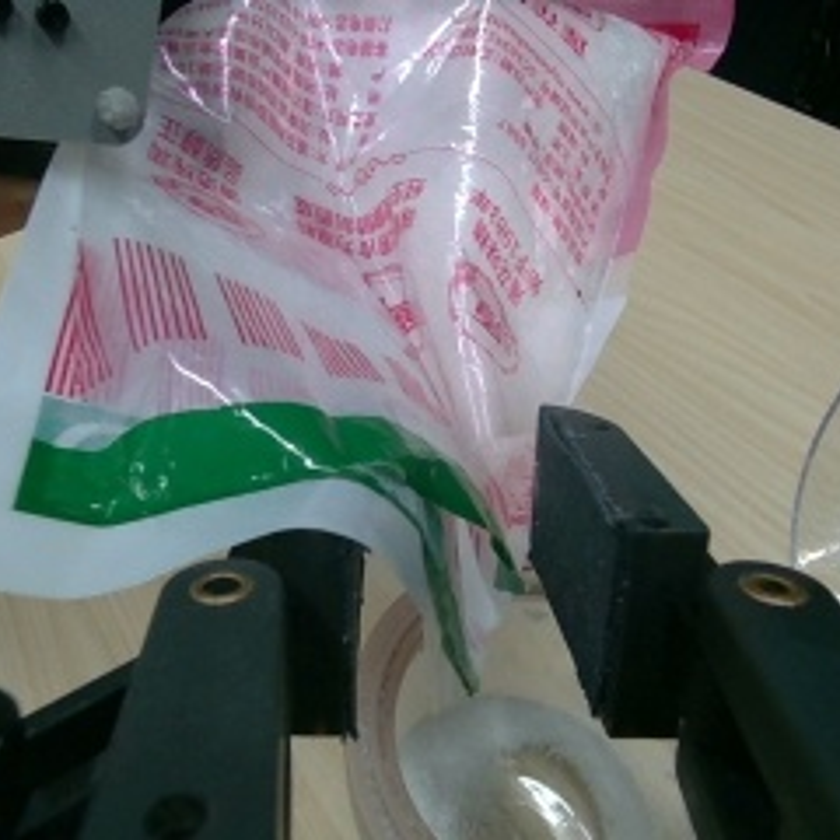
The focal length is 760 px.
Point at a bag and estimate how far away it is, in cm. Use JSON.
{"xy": [379, 264], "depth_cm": 14.0}
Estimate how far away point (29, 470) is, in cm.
10.4
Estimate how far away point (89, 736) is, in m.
0.069
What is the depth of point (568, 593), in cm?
8.9
